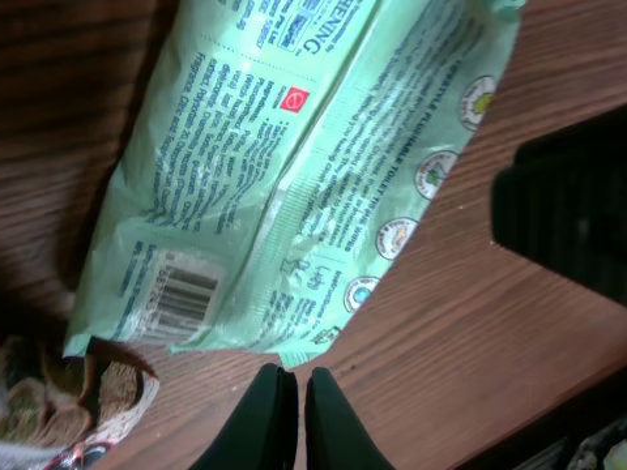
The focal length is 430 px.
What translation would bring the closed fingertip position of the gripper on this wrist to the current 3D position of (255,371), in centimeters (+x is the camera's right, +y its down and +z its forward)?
(-1.8, 1.9, 6.7)

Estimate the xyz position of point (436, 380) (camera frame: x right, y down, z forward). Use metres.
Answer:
(0.067, 0.080, 0.234)

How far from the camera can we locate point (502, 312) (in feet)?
0.741

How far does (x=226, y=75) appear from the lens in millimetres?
79

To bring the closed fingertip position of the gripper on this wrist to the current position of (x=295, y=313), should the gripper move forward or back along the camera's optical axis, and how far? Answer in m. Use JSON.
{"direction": "forward", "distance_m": 0.018}

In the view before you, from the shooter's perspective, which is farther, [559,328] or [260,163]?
[559,328]

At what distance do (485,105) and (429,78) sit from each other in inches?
0.66

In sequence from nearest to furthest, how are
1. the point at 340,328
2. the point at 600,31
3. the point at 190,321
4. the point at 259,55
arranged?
the point at 259,55 < the point at 190,321 < the point at 340,328 < the point at 600,31

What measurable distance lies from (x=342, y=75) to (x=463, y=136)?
3.5 centimetres

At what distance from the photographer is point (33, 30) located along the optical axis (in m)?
0.080

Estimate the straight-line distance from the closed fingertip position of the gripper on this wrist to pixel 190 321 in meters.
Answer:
0.029

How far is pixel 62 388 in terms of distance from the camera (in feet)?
0.333

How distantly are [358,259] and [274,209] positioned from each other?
1.09 inches

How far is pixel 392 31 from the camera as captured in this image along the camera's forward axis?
3.42 inches

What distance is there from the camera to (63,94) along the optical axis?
0.087 meters

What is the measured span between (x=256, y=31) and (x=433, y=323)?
6.35 inches

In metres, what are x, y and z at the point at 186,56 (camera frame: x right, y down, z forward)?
(-0.023, -0.033, 0.076)

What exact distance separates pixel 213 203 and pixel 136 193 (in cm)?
1.6

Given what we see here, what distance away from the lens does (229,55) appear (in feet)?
0.253

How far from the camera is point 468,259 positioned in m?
0.186

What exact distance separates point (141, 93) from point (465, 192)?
119mm

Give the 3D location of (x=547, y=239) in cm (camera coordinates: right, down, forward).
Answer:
(3.9, 0.1, 7.2)

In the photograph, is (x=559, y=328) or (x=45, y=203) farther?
(x=559, y=328)

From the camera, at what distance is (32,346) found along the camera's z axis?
0.330 feet

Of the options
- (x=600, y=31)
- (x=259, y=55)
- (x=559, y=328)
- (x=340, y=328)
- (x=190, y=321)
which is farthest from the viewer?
(x=559, y=328)

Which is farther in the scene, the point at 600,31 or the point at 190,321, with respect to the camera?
the point at 600,31

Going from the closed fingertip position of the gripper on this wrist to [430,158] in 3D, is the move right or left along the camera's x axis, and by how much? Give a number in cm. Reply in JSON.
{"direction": "right", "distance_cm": 3.3}
